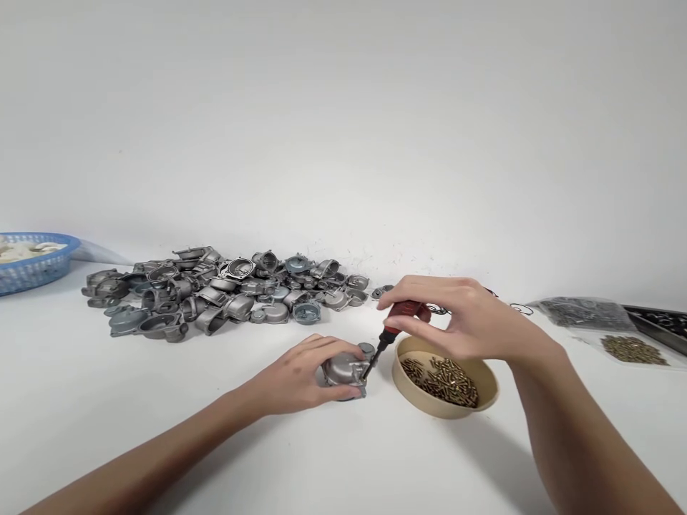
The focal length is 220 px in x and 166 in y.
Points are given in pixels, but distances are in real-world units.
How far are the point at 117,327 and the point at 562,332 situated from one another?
951mm

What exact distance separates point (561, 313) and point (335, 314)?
1.999ft

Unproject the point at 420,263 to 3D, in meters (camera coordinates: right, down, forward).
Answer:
(0.202, 0.023, 0.597)

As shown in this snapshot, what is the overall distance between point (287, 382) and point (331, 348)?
0.215 ft

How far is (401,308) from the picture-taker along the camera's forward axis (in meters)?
0.21

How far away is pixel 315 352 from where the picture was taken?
0.27m

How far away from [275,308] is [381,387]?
0.25 m

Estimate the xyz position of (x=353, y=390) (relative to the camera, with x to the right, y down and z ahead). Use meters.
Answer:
(0.011, 0.214, 0.272)

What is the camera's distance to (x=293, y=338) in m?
0.40

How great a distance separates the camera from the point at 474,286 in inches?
7.44

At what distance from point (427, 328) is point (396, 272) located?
1.385ft

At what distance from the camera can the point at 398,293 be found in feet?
0.65

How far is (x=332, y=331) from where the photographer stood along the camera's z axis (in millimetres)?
450

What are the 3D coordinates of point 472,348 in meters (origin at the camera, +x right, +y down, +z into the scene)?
(0.097, 0.091, 0.172)

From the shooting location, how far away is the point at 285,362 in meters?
0.27

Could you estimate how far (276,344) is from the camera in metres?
0.38

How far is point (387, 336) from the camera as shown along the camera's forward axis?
0.24 metres
